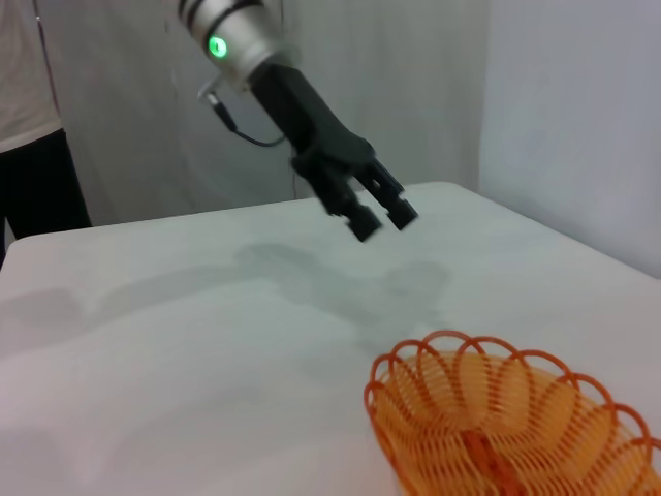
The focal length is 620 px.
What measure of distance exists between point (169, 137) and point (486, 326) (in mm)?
1432

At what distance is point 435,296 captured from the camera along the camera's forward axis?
0.597 metres

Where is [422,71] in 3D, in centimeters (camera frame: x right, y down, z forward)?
(14.1, -29.4, 103.9)

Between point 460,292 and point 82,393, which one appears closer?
point 82,393

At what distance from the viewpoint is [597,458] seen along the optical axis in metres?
0.328

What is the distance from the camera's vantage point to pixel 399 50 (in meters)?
1.105

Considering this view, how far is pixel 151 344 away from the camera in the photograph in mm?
518

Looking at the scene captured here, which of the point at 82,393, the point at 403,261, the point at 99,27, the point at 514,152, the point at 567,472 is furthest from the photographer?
the point at 99,27

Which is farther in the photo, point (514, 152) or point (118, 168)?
point (118, 168)

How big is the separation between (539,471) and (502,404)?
0.049 meters

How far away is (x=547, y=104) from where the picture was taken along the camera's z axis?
0.770m

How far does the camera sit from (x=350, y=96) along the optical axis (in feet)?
4.409

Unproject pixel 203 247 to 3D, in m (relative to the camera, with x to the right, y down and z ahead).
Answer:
(-0.153, -0.002, 0.715)

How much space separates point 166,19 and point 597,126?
4.227 feet

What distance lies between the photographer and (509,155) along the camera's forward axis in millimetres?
857

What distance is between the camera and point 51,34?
1.635 meters

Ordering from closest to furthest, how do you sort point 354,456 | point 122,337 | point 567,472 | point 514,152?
point 567,472 < point 354,456 < point 122,337 < point 514,152

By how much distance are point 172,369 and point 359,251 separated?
28.2 cm

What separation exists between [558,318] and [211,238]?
1.310 feet

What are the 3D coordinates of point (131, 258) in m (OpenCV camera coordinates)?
(-0.225, 0.010, 0.686)

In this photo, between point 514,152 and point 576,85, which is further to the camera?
point 514,152

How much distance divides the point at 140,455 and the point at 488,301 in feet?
1.106

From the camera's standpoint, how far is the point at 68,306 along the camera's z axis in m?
0.582
